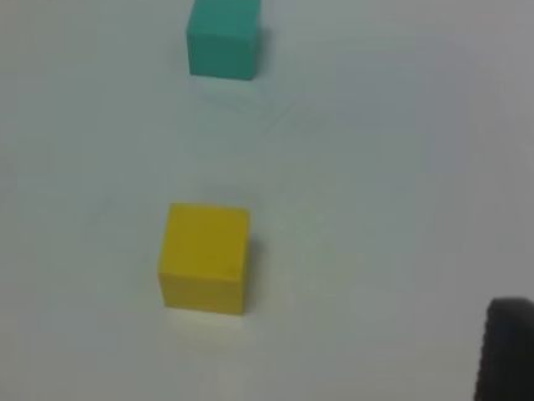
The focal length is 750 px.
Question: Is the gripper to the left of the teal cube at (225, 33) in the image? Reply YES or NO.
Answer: YES

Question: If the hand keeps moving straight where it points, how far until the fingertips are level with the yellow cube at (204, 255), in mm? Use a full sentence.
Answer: The along-axis distance from the fingertips to the yellow cube at (204, 255) works out to 181 mm.

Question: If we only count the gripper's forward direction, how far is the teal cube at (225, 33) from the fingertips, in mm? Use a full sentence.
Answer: The fingertips would come level with the teal cube at (225, 33) after a forward move of 302 mm.

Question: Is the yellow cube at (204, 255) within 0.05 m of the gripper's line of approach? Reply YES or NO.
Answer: NO

